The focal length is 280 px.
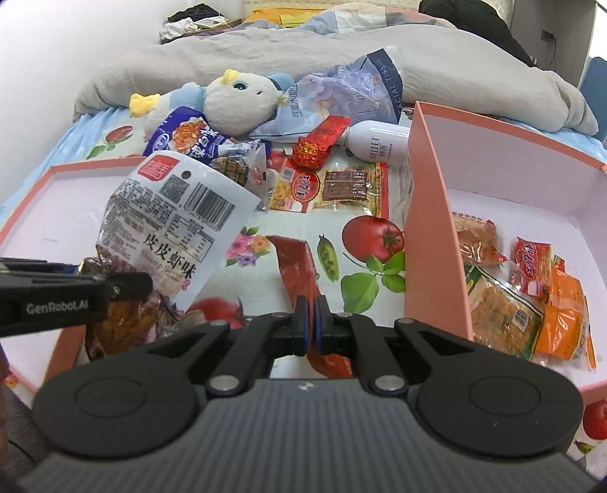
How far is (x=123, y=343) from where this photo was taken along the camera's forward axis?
0.156m

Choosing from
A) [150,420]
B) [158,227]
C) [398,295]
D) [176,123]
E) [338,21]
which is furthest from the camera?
[338,21]

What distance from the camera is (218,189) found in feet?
0.641

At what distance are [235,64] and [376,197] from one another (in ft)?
1.480

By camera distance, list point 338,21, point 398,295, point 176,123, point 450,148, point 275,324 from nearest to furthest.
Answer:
point 275,324, point 398,295, point 450,148, point 176,123, point 338,21

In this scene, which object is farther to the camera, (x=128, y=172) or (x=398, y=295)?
(x=128, y=172)

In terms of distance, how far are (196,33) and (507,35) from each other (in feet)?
5.539

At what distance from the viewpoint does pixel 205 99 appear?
387 millimetres

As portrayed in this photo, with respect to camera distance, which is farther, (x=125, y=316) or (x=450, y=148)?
(x=450, y=148)

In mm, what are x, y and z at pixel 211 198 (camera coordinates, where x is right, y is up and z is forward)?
(-70, 27, 195)

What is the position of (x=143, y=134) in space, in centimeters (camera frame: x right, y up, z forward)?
(-34.4, 21.1, 48.7)

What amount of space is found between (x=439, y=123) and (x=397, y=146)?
70mm

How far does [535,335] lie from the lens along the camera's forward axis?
0.190 m

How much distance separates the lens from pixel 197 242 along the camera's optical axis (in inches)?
7.64

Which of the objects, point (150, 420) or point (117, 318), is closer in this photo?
point (150, 420)

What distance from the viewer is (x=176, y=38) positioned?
1.322m

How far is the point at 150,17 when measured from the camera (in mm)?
1155

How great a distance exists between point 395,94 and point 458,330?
1.212 feet

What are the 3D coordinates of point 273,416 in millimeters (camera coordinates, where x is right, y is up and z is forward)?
(-7, -35, 46)

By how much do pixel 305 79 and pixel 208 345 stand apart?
0.459 m

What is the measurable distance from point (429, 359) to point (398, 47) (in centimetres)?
48.3

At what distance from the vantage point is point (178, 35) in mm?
1302

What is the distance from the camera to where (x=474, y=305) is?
230mm
